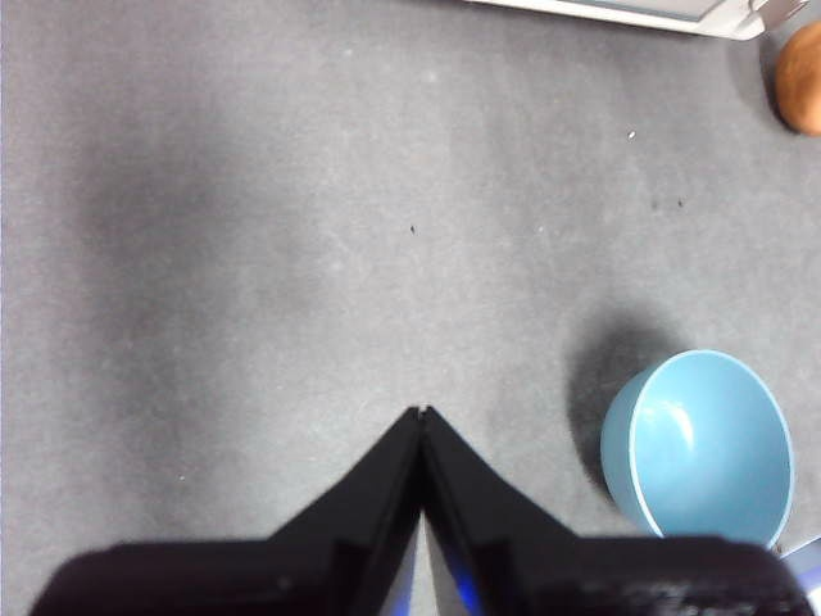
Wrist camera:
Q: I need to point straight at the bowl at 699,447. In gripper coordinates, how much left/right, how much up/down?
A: It's 176mm right and 141mm down in the gripper's frame.
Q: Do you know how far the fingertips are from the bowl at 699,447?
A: I estimate 309mm.
